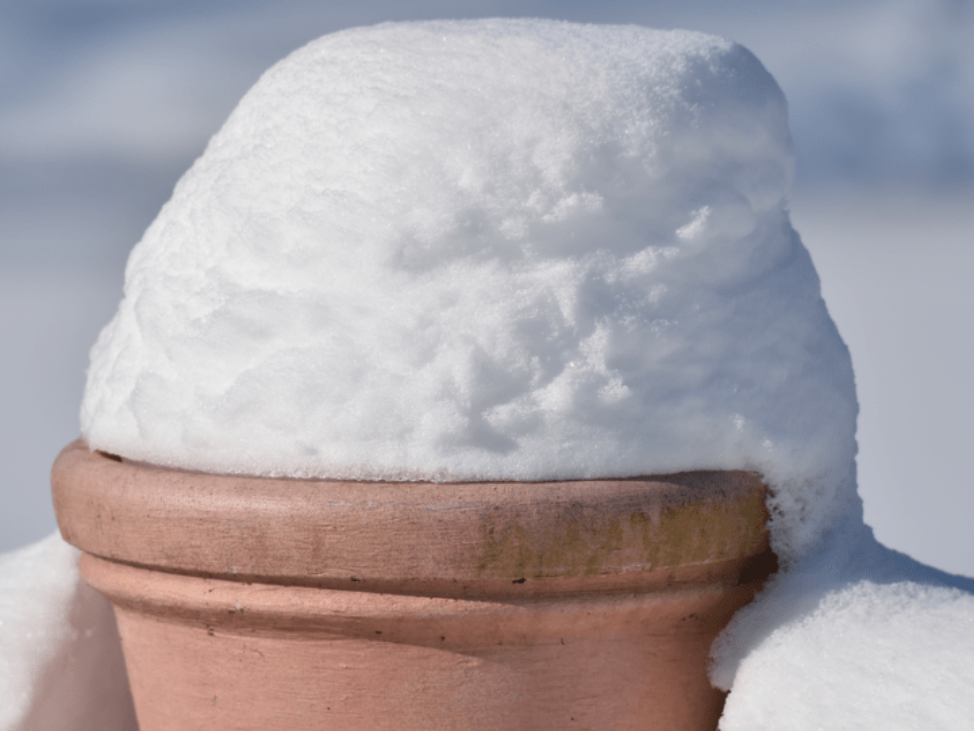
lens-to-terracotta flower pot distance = 62 cm
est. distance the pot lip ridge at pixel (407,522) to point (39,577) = 31 cm
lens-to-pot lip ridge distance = 60 cm
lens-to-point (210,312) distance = 66 cm
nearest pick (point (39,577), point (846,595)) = Point (846,595)
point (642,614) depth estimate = 64 cm
